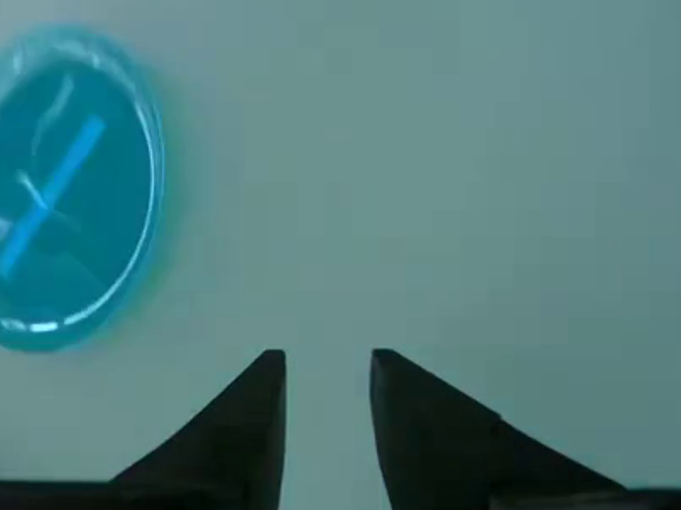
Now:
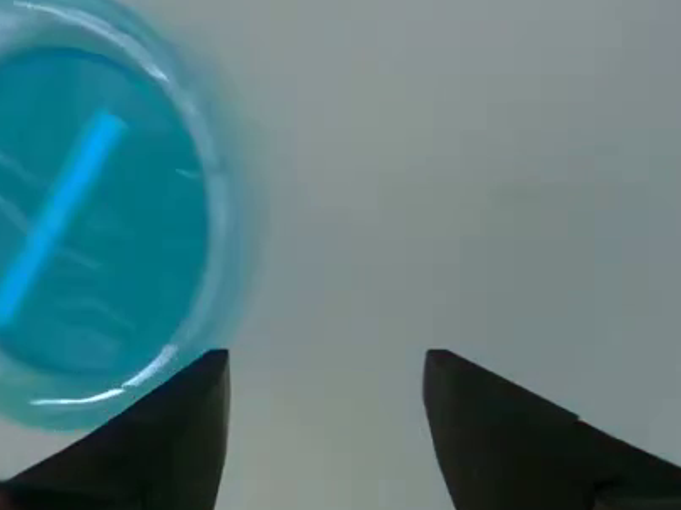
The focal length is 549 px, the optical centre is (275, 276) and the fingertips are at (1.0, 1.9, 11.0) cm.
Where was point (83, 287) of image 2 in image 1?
[62, 244]
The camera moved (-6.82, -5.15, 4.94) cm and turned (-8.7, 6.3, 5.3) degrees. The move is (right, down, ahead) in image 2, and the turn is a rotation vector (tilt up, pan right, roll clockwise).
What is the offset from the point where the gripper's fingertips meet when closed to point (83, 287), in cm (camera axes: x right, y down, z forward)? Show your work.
In image 1: (62, 244)
Lens distortion: small
With the camera's turn undone = (62, 244) rotated by (8.7, -6.3, -5.3) degrees = (-22, 179)
Disparity in y = 179 - 287 = -108 px
Pixels from centre = 179 - 276 = -97 px
Depth = (focal length * move down - pixels from centre * move ahead) / disparity = (549 * (-5.15) - (-97) * 4.94) / (-108) = (-2827.35 - (-479.18)) / (-108) = -2348.17 / (-108) = 21.7 cm
Right of the camera = (x - centre x) * depth / focal length = (83 - 275) * 21.7 / 549 = -7.6 cm
Down from the camera = (y - centre y) * depth / focal length = (287 - 276) * 21.7 / 549 = 0.4 cm
Offset = (right, down, depth) - fingertips = (-7.6, 0.4, 21.7) - (1.0, 1.9, 11.0) = (-8.6, -1.5, 10.7) cm
Between the fingers? no
